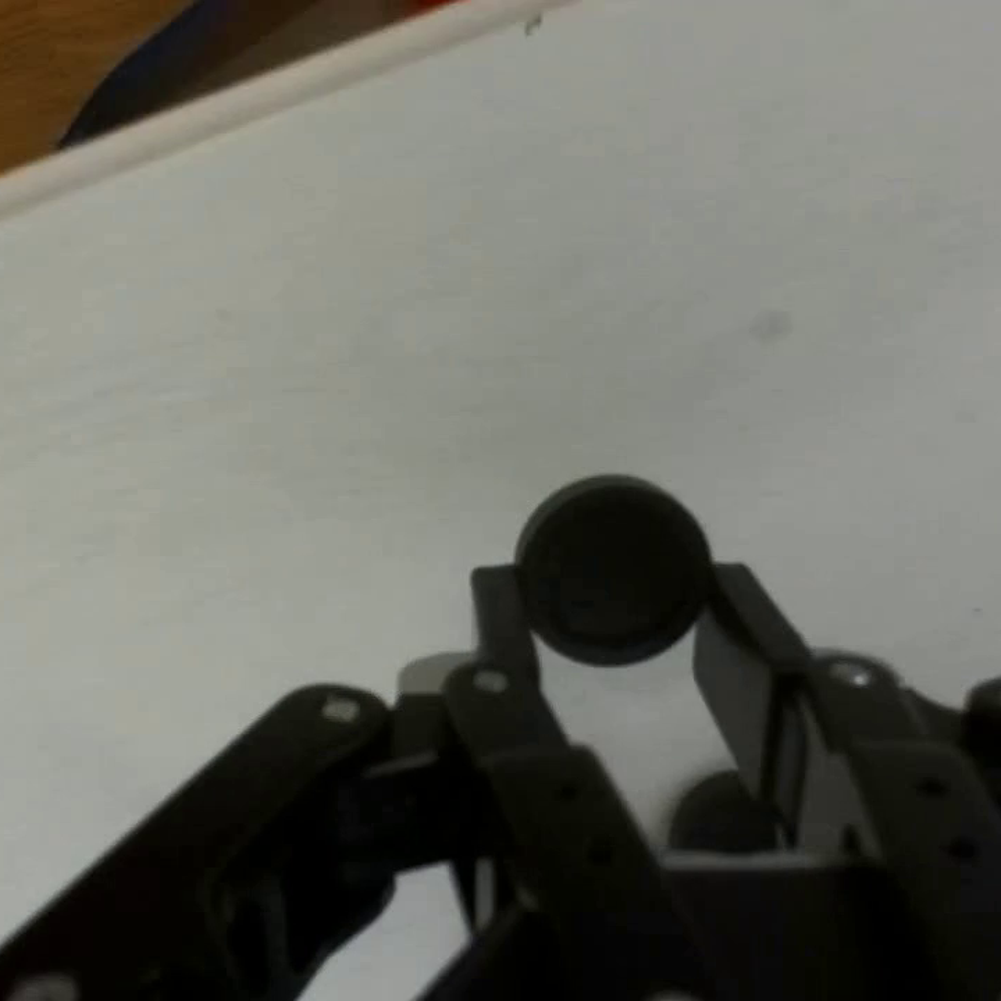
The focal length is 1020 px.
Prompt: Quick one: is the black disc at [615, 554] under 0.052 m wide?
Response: yes

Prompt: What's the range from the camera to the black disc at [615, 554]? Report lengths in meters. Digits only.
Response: 0.156

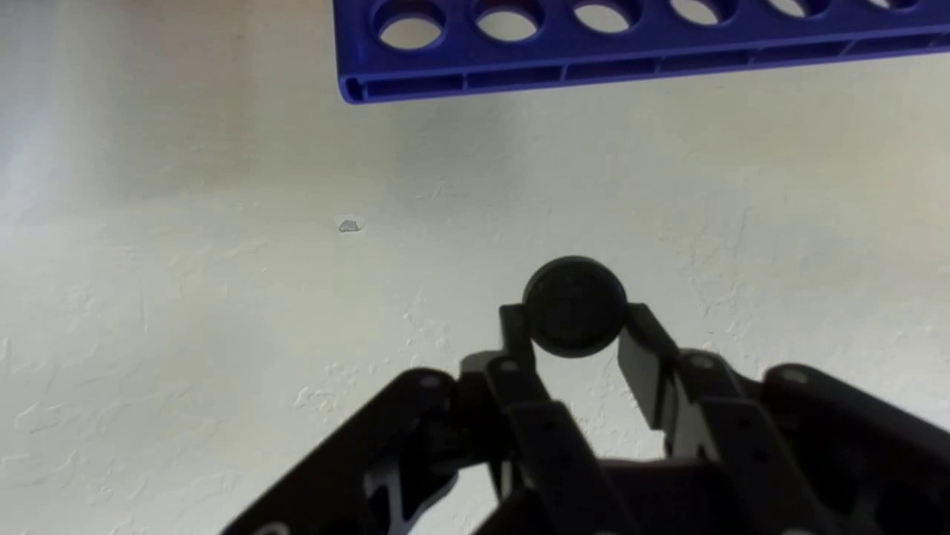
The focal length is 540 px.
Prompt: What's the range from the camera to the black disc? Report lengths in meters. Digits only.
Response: 0.157

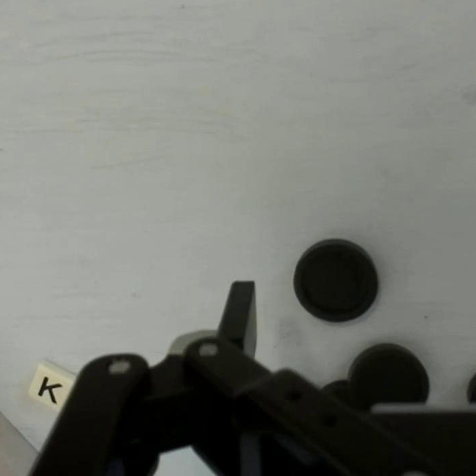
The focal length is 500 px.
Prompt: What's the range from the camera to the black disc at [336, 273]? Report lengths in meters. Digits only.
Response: 0.184

